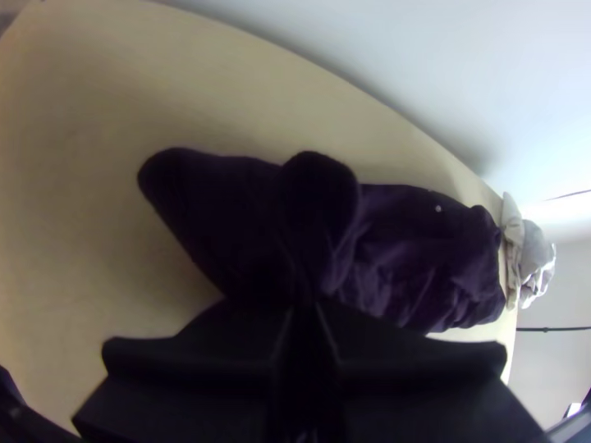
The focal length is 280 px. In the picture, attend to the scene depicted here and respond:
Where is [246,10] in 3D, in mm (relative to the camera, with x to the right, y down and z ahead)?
(-82, -344, 363)

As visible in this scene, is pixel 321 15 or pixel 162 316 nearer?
pixel 162 316

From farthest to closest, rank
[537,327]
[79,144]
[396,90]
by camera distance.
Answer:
[537,327]
[396,90]
[79,144]

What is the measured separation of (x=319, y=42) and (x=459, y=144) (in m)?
0.48

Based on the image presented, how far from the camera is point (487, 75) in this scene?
1.315ft

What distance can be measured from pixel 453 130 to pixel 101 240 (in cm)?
73.4

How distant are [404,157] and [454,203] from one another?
0.357 feet

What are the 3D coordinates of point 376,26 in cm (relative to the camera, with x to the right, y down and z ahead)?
(13.0, -32.1, 37.1)

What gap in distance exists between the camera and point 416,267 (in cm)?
32.9

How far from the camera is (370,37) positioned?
0.40 m

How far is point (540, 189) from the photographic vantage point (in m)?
0.76

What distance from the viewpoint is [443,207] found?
1.226 ft

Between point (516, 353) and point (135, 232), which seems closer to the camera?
point (135, 232)

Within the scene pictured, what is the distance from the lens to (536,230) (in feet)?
1.90

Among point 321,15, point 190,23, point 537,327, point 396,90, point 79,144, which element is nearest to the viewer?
point 79,144

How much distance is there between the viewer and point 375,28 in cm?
37.5

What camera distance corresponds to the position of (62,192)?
17.9 centimetres

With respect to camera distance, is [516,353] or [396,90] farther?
[516,353]

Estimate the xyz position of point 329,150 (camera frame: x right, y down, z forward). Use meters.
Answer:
(0.040, -0.085, 0.330)

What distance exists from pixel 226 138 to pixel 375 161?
205 mm

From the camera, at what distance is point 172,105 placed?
24.1cm

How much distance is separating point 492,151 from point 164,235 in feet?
2.67

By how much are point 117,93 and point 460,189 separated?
0.58 meters
